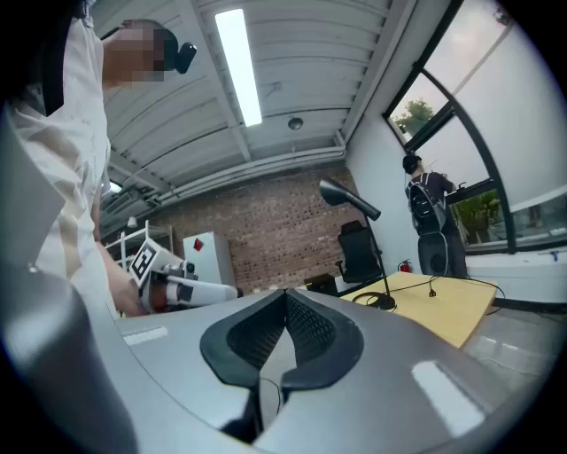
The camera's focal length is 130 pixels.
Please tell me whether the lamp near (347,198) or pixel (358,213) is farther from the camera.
Pixel (358,213).
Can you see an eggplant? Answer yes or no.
No.
